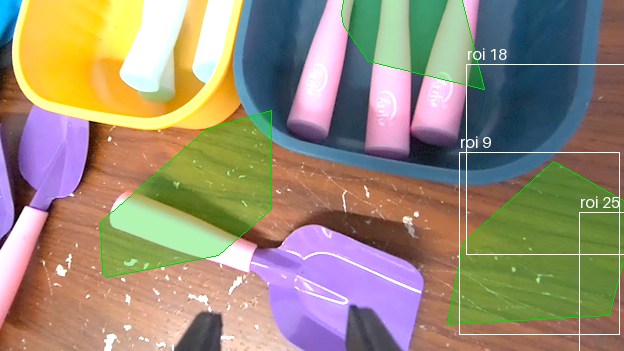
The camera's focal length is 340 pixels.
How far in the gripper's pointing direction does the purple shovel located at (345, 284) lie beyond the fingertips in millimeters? 84
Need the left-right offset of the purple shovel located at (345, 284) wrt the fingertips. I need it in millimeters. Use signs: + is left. -42
